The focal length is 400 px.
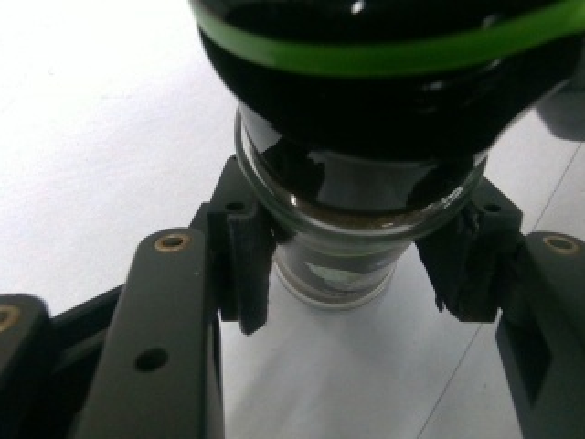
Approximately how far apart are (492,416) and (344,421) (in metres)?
0.045

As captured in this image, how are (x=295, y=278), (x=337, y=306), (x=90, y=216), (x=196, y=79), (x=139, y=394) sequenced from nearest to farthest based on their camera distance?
(x=139, y=394)
(x=295, y=278)
(x=337, y=306)
(x=90, y=216)
(x=196, y=79)

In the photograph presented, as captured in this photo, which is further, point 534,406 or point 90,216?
point 90,216

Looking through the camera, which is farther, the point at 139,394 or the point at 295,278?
the point at 295,278

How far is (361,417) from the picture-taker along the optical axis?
118 mm

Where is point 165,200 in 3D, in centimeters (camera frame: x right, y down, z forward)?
(-4.6, -0.7, 14.6)

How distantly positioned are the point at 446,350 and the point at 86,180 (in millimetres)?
140

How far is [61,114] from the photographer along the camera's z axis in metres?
0.161

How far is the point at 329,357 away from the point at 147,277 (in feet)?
0.296

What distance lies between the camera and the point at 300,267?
0.287 ft

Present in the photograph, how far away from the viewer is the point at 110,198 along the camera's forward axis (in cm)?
14.7

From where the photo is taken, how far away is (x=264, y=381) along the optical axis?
0.123 metres

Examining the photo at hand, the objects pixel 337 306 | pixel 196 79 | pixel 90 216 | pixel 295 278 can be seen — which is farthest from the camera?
pixel 196 79

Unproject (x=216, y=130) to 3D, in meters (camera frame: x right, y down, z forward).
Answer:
(-0.029, -0.035, 0.156)

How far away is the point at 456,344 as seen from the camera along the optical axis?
0.408 feet

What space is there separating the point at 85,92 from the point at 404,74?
166 mm

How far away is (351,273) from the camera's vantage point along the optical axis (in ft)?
0.256

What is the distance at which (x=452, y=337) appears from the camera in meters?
0.125

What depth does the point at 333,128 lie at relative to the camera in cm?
3.3

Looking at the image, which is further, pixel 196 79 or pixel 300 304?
pixel 196 79

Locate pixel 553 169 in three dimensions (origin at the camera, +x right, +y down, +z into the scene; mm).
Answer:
(100, -19, 145)

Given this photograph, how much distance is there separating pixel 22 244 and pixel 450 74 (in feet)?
0.504

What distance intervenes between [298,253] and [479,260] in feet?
0.103
